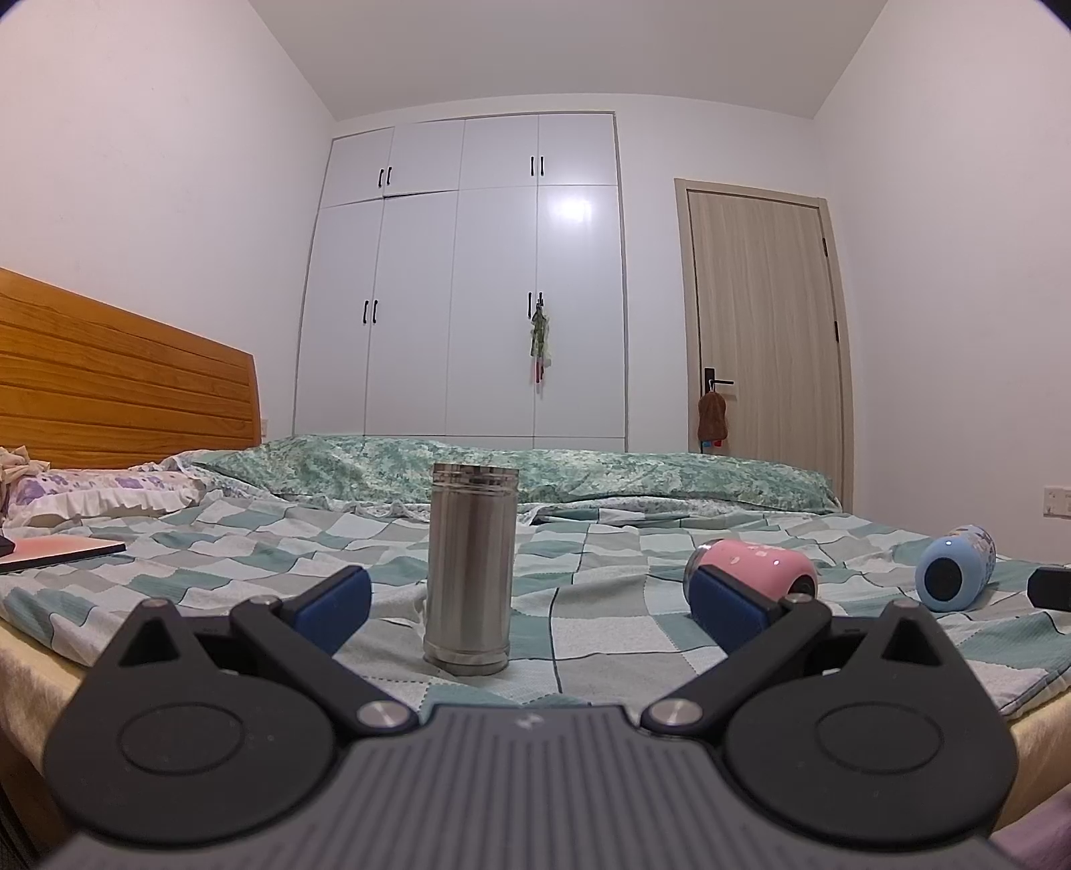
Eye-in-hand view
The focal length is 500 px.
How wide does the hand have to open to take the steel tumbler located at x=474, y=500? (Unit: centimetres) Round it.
Something like 6 cm.
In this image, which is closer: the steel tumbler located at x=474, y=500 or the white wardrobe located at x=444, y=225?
The steel tumbler, by the look of it.
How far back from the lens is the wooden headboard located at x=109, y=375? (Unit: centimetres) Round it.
That's 112 cm.
